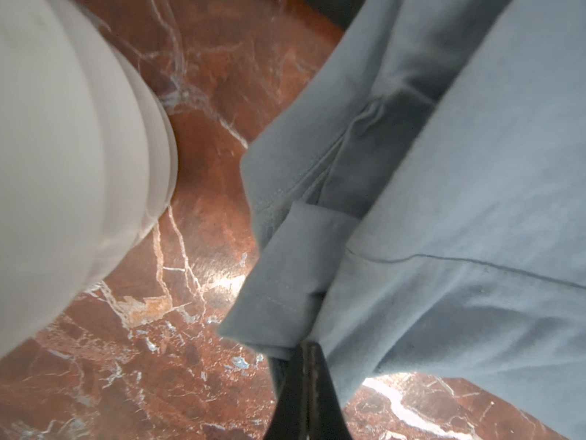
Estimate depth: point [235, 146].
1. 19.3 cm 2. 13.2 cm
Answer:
2
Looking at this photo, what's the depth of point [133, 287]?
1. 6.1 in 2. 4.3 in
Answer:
1
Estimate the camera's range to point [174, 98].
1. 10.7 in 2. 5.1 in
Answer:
2
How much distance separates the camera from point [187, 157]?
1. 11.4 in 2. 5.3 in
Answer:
2
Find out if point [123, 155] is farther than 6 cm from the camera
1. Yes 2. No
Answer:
1
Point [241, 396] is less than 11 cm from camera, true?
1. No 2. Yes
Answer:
1
